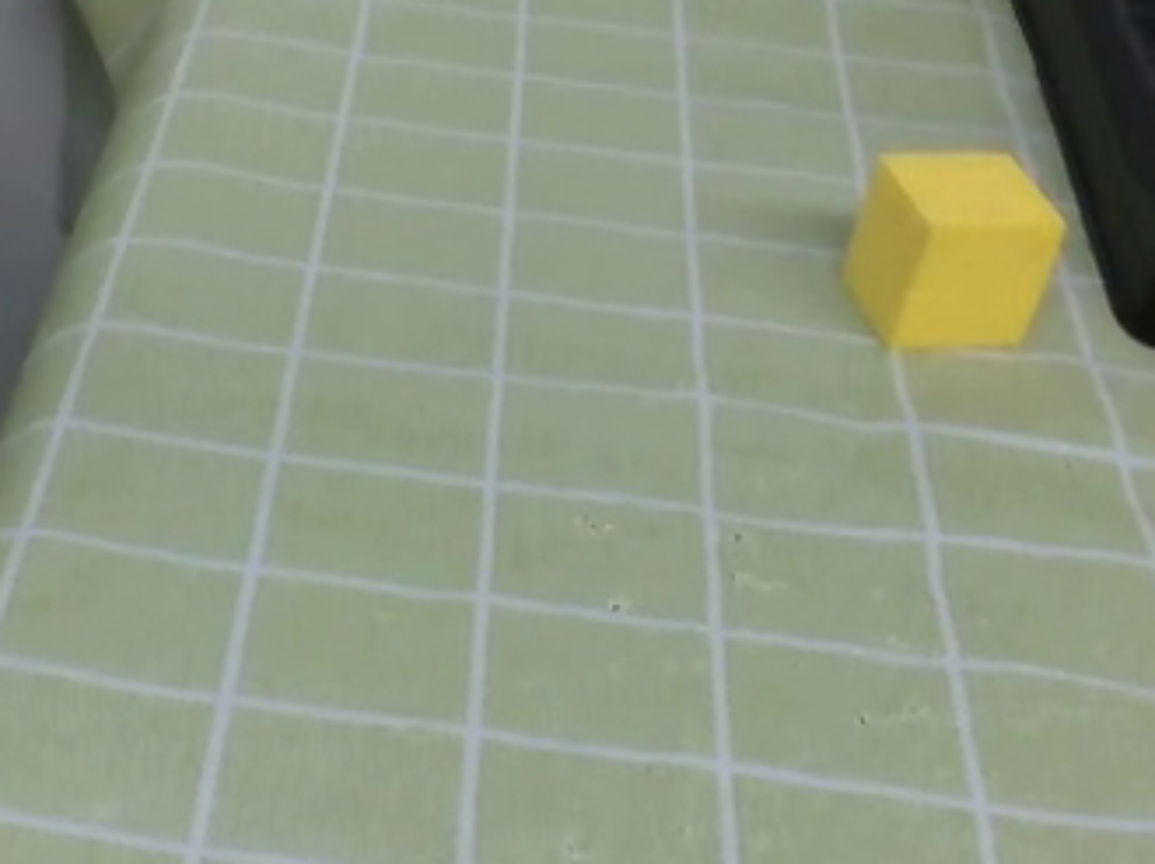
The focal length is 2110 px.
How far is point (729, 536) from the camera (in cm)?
47.6
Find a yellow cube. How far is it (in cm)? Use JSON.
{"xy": [957, 250], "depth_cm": 52.6}
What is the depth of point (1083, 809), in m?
0.413
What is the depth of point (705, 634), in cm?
44.9
